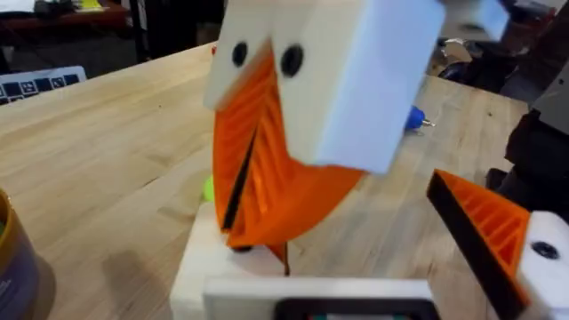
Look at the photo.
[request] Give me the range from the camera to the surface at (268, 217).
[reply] Maybe 13.2cm.
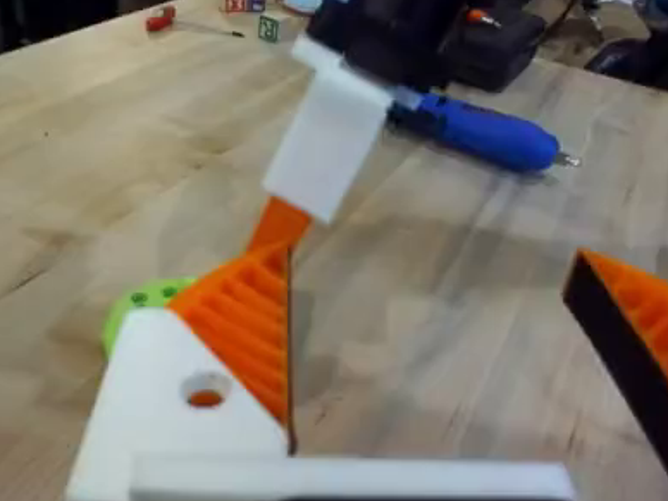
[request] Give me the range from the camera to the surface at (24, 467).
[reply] Maybe 29.9cm.
